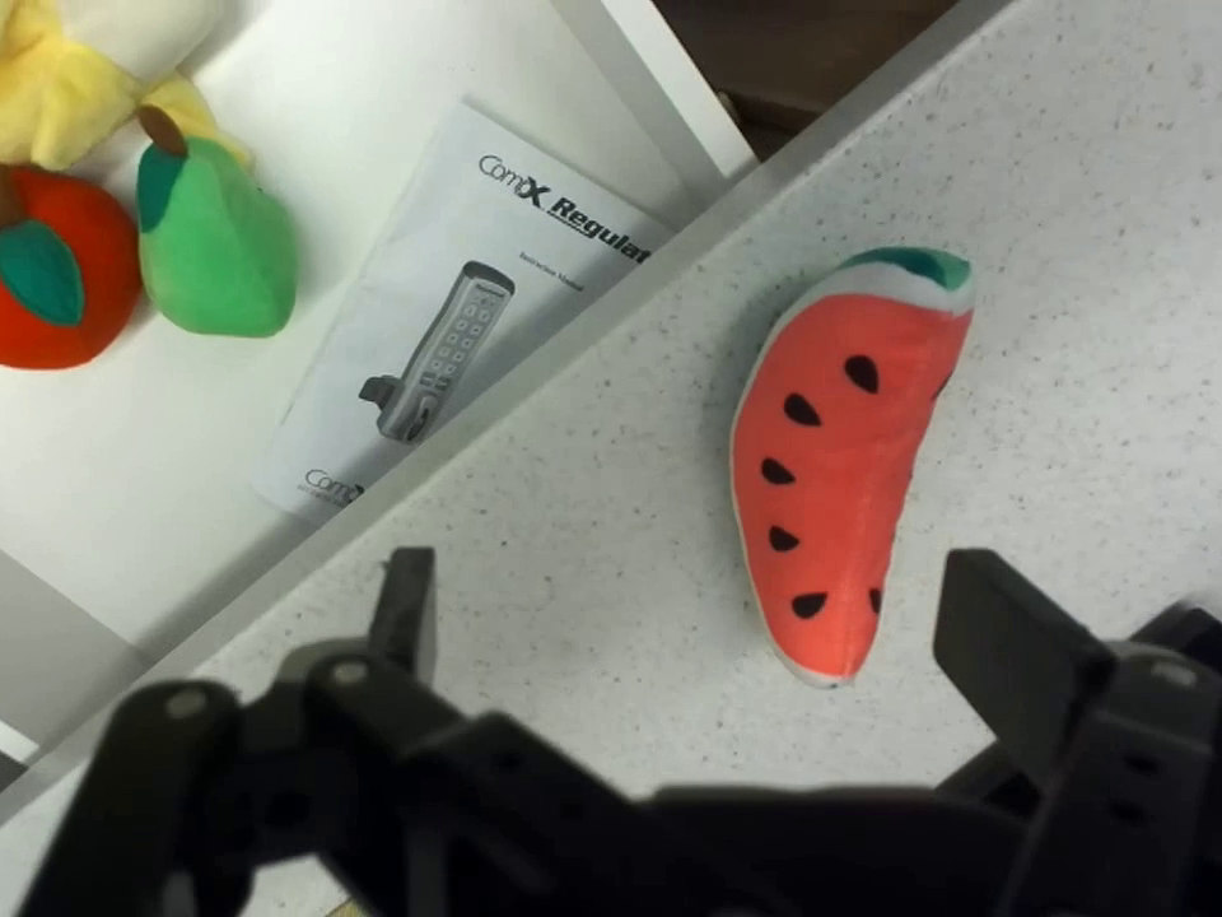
the red round toy at (27, 268) camera distance: 34.3 cm
depth at the paper manual: 43.1 cm
width of the watermelon plush toy at (824, 473) in scene: 5.0 cm
d(the white counter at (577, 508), the yellow toy at (54, 89)): 23.4 cm
d(the watermelon plush toy at (824, 473), the red round toy at (27, 268)): 28.6 cm
